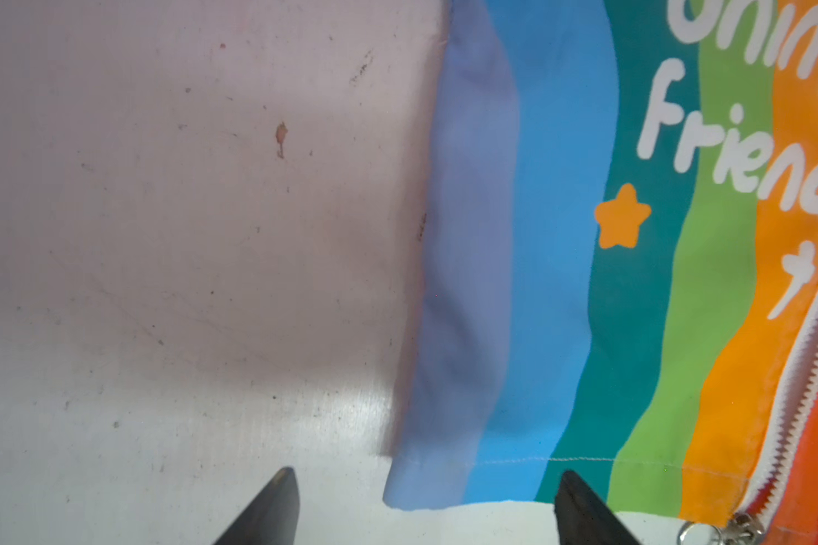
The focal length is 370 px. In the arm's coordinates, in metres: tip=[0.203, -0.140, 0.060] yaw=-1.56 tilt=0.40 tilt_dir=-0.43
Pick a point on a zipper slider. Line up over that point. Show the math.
Zipper slider: pixel (742, 533)
Going straight down, the gripper lands at: (397, 406)
Offset right in the image ≈ 0.158 m
Offset up in the image ≈ -0.067 m
Image right, in the arm's axes = (cos(yaw), sin(yaw)) = (cos(-1.56), sin(-1.56)) = (0.011, -1.000)
Image up, in the arm's axes = (-sin(yaw), cos(yaw)) = (1.000, 0.011)
Move = offset right × image right + offset up × image up = 0.158 × (0.011, -1.000) + (-0.067) × (1.000, 0.011) = (-0.065, -0.159) m
Goal = tip + move = (0.203, -0.140) + (-0.065, -0.159) = (0.138, -0.299) m
Length of the move = √((-0.065)² + (-0.159)²) = 0.172 m
Lined up already (within 0.02 m)? 0.172 ≥ 0.02, so no
